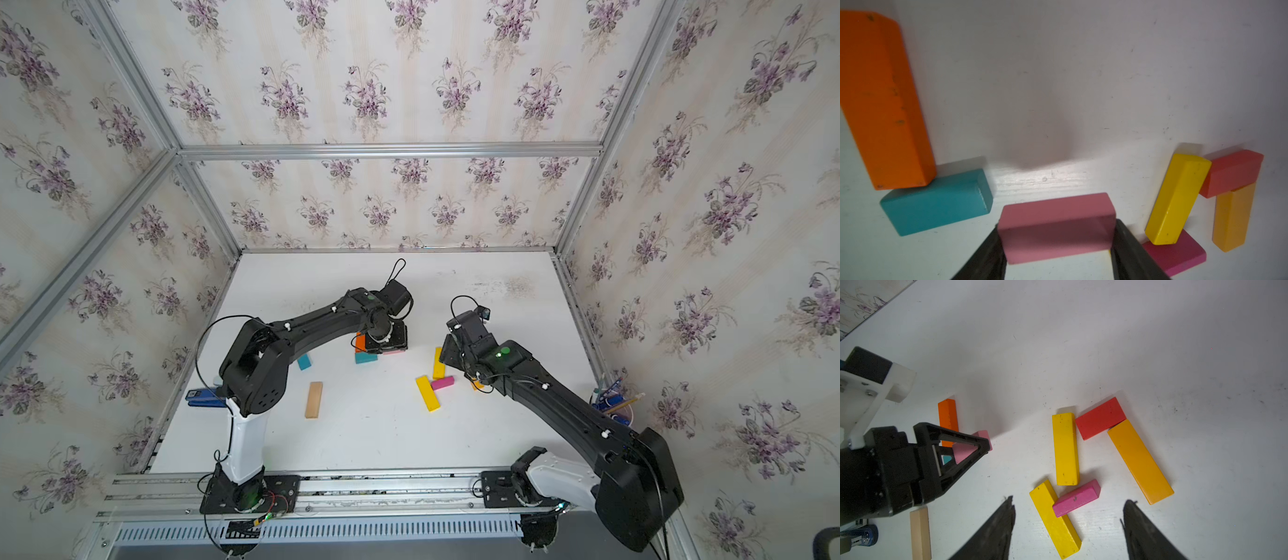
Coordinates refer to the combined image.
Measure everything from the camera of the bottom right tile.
how long is the thing, the red block at column 1100, row 418
(a) 60 mm (b) 104 mm
(a)

Could you estimate how far the red block at column 1100, row 418 is from the camera?
(a) 332 mm (b) 202 mm
(b)

Depth to the amber block at column 1141, row 461, please.
(a) 184 mm (b) 91 mm
(a)

